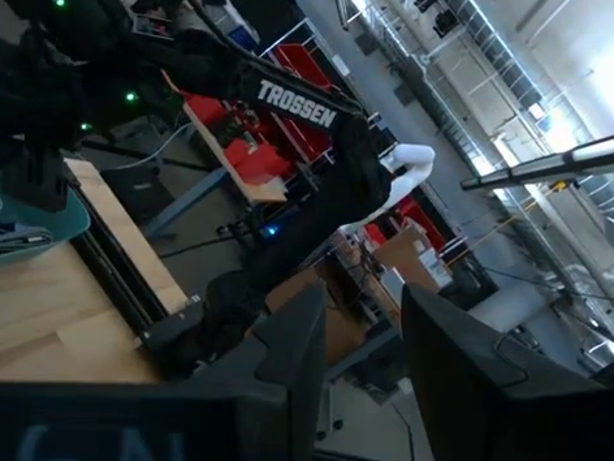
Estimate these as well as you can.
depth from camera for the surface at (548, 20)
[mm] Looks like 3170 millimeters.
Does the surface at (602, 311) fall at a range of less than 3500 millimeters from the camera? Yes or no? no
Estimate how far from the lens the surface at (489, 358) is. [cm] The surface at (489, 358) sits about 6.5 centimeters away.
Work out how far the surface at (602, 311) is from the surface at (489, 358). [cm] Roughly 581.3 centimeters in a straight line.
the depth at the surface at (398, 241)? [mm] Looks like 2542 millimeters.
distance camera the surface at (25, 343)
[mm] Roughly 468 millimeters.
